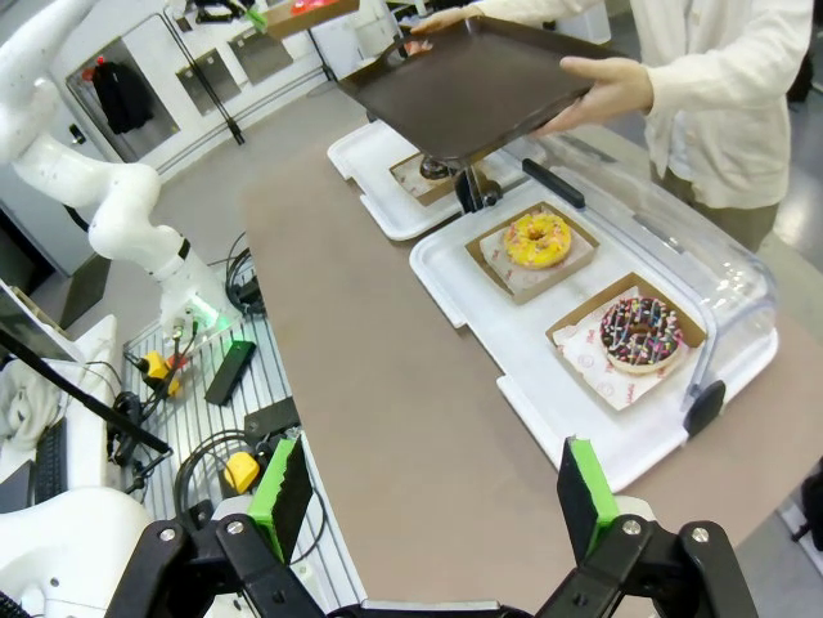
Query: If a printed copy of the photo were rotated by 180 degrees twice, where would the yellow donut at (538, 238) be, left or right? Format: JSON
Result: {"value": "right"}
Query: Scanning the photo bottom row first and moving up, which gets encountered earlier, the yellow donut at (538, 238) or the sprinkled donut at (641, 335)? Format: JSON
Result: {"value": "the sprinkled donut"}
